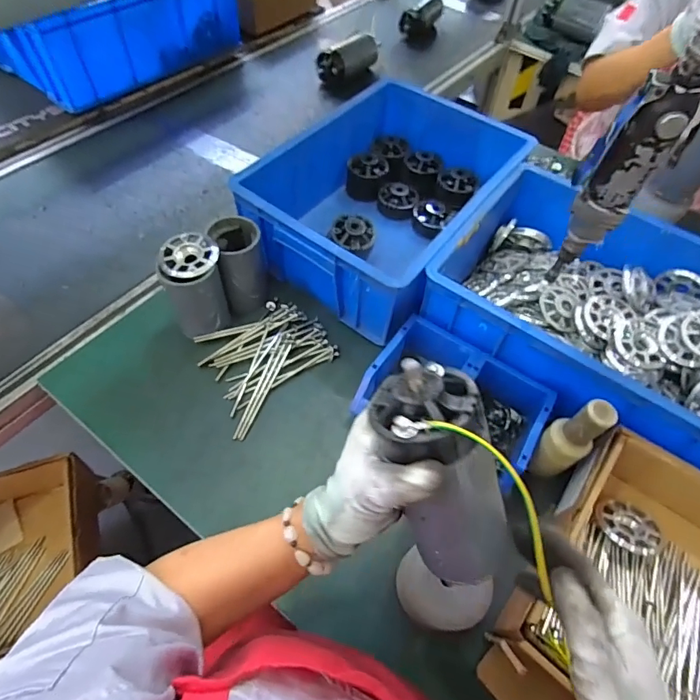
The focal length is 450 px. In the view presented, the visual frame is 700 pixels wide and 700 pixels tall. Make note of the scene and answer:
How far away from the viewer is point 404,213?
80.9 centimetres

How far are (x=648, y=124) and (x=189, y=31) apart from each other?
1.048 meters

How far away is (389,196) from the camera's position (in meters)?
0.785

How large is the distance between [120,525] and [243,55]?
3.911 ft

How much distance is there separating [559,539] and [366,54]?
3.810 feet

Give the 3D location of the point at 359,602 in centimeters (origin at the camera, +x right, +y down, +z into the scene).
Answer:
(1.1, 28.1, 50.1)

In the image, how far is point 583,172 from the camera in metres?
0.373

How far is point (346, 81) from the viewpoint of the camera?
110.0 centimetres

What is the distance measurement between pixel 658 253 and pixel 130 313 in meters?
0.779

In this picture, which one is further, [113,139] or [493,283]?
[113,139]

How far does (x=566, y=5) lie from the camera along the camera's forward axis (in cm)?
126.8

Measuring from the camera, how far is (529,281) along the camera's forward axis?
0.692 m

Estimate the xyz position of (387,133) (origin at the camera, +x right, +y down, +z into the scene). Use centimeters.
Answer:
(7.1, -40.8, 85.0)

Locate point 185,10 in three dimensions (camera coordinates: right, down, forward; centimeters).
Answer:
(-35.5, -73.2, 97.2)

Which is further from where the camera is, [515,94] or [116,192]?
[515,94]

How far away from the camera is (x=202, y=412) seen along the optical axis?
593 mm

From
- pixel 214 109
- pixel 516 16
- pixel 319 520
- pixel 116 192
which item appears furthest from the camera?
pixel 516 16

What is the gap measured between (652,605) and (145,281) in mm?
795

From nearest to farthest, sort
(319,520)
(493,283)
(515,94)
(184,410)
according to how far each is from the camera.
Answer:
(319,520) < (184,410) < (493,283) < (515,94)

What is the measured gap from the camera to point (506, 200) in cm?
68.2

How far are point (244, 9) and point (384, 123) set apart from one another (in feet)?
1.767

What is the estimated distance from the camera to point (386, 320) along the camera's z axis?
0.620m
